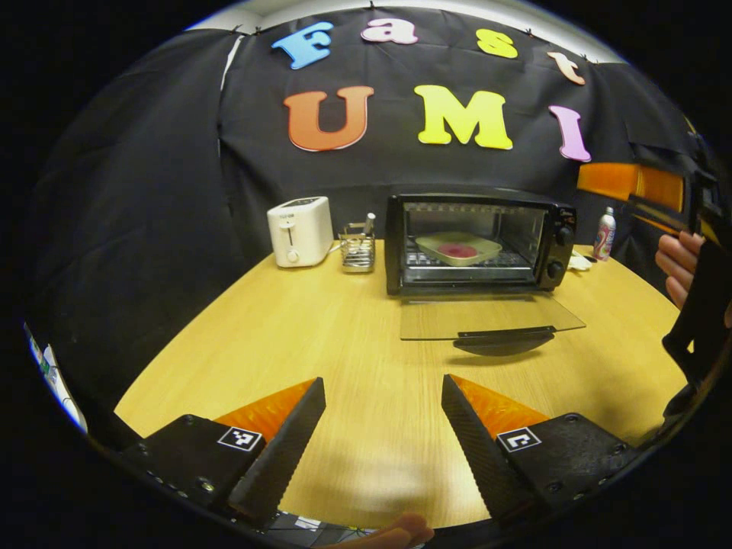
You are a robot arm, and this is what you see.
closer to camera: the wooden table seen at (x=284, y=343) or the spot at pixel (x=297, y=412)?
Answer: the spot at pixel (x=297, y=412)
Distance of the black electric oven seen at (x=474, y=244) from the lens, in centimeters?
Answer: approximately 45.6 cm
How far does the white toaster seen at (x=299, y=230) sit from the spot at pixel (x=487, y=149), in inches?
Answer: approximately 26.3 in
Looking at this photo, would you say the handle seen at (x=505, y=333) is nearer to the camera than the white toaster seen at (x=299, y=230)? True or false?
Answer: true
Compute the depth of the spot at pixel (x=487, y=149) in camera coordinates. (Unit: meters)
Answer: approximately 0.641 m
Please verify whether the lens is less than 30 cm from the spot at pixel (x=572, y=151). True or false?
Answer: false
